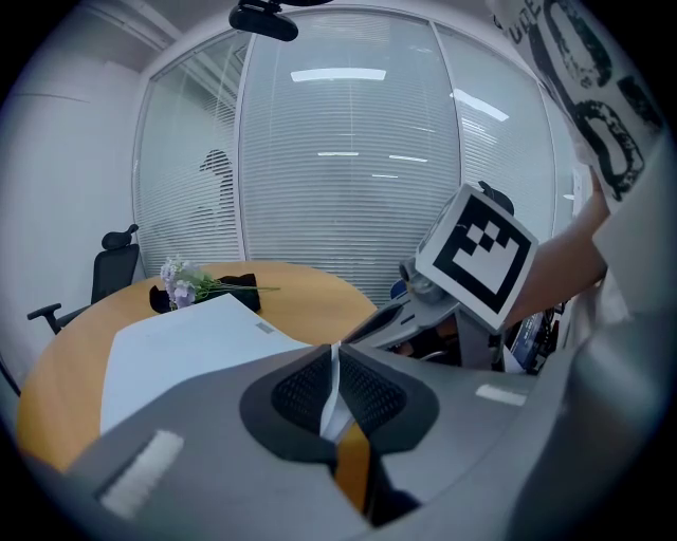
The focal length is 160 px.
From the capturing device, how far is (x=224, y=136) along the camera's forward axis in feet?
1.878

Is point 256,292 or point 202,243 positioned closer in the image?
point 256,292

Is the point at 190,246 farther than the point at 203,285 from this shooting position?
Yes

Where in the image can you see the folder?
[180,343]

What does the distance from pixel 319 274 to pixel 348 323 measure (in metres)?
0.307

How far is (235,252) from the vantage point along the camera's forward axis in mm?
760

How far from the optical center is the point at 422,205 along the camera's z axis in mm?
669

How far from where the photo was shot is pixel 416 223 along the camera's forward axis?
0.697 m

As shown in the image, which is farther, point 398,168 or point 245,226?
point 245,226

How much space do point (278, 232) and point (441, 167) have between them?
33.74 inches

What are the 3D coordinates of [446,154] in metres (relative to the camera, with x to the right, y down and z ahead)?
(0.549, -0.554, 0.580)

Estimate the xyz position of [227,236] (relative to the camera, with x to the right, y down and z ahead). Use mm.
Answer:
(-557, -169, 738)

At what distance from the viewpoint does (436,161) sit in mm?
596

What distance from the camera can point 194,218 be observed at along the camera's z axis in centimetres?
71.2

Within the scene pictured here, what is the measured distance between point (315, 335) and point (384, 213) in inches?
24.33

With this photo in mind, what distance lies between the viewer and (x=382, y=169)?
631 mm

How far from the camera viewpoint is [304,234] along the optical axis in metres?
0.738

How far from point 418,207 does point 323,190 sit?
451 mm
